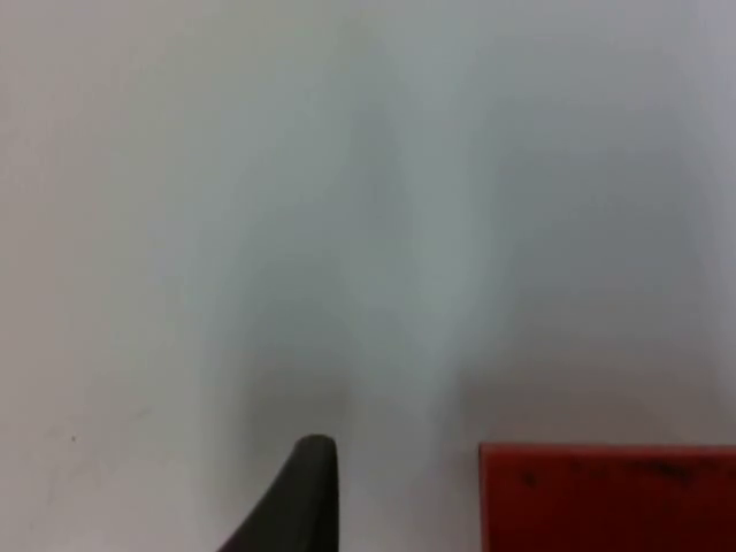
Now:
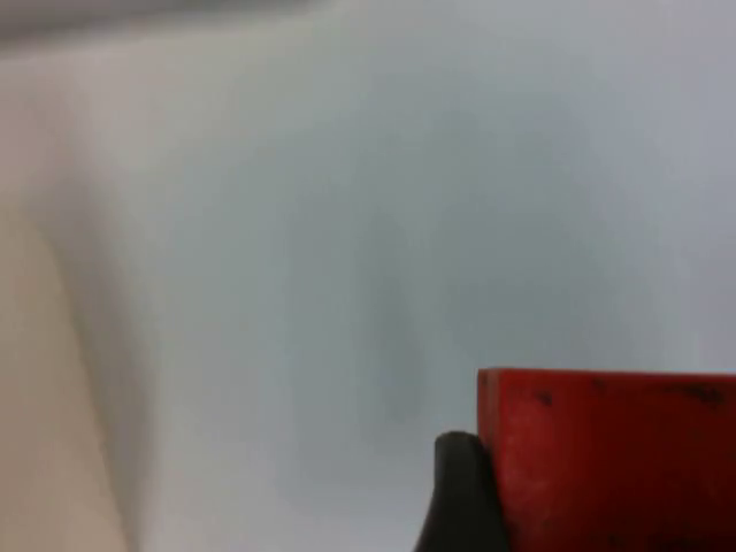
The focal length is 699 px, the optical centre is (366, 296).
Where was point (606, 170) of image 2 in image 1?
out of view
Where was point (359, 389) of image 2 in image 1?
[297, 244]
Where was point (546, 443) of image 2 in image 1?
moved
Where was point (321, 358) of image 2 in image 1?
[237, 197]
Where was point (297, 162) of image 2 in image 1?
out of view
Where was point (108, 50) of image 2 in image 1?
out of view
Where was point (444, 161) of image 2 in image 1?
out of view
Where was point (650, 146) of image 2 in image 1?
out of view
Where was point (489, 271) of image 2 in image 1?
[507, 51]
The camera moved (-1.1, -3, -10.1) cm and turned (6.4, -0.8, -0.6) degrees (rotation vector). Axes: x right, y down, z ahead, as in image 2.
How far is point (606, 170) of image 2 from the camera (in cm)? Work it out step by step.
Match in image 1: out of view, so can't triangulate
Estimated depth ≈ 28.0 cm
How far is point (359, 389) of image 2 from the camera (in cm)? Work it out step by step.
Match in image 1: (297, 244)
Lens distortion: small
Corrected for the turn = (297, 244) rotated by (-6.4, 0.8, 0.6) degrees = (307, 322)
Parallax in y = 322 - 389 = -67 px
Pixels from centre = 322 - 296 = 26 px
Depth = (focal length * move down - pixels from centre * move ahead) / parallax = (699 * (-3) - 26 * (-10.1)) / (-67) = (-2097 - (-262.6)) / (-67) = -1834.4 / (-67) = 27.4 cm
